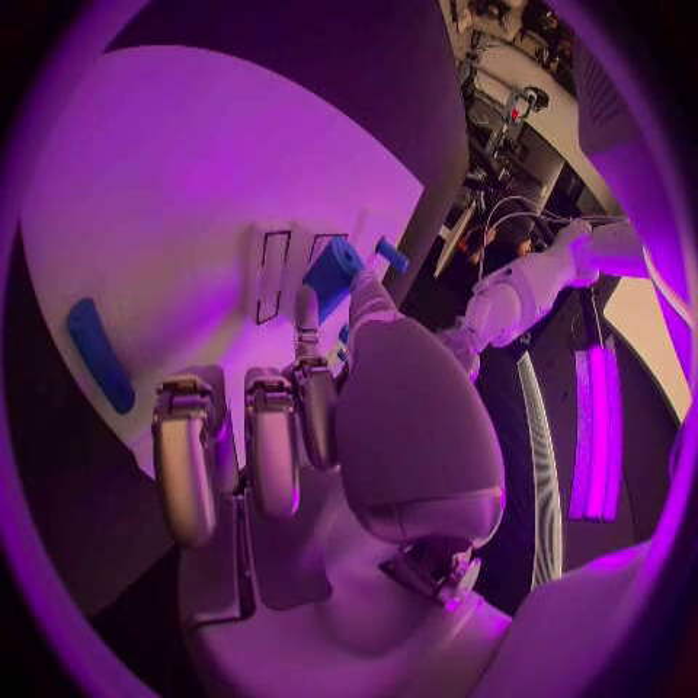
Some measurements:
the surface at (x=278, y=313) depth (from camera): 14.5 cm.
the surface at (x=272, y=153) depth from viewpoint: 7.9 cm.
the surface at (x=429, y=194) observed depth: 30.4 cm.
